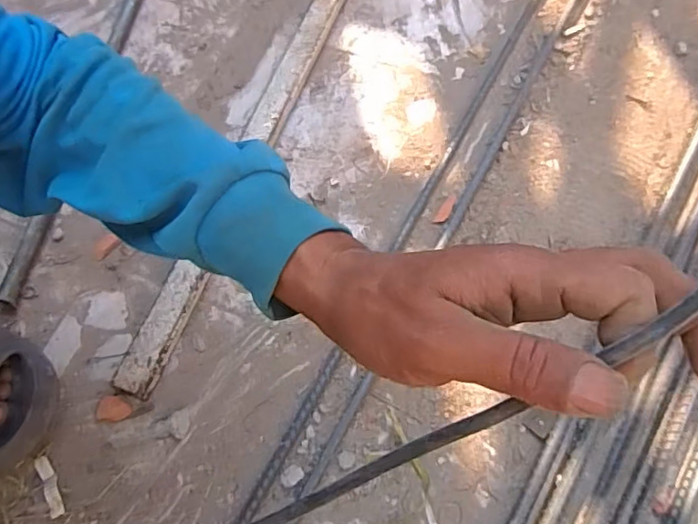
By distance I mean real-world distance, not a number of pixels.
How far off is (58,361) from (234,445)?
209 mm

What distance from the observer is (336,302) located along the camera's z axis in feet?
0.770

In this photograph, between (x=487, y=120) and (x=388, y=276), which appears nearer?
(x=388, y=276)

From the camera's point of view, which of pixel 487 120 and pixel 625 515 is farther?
pixel 487 120

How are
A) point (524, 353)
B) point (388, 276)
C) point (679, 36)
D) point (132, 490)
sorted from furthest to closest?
point (679, 36), point (132, 490), point (388, 276), point (524, 353)

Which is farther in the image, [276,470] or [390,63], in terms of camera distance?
[390,63]

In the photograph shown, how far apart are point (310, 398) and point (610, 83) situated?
0.570 m

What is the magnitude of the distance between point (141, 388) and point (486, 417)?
41.9 centimetres

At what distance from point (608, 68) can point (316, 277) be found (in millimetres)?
692

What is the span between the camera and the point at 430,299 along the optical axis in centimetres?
21.2

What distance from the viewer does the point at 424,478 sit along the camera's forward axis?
0.537 m

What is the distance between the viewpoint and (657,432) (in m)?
0.558

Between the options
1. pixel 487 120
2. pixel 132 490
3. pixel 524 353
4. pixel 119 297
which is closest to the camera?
pixel 524 353

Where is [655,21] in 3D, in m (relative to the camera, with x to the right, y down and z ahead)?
(0.425, -0.334, 0.819)

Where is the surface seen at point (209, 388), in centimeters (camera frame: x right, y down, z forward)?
(-14.1, 12.8, 56.2)

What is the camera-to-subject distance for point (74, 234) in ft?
2.092

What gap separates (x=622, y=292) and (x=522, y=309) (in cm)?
3.3

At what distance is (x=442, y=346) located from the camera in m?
0.203

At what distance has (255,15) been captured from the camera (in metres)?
0.800

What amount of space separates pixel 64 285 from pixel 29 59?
14.79 inches

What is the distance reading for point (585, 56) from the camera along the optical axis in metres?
0.782

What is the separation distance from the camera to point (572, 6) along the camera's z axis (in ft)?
2.693

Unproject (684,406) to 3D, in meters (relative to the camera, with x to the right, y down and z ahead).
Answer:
(0.317, 0.137, 0.561)
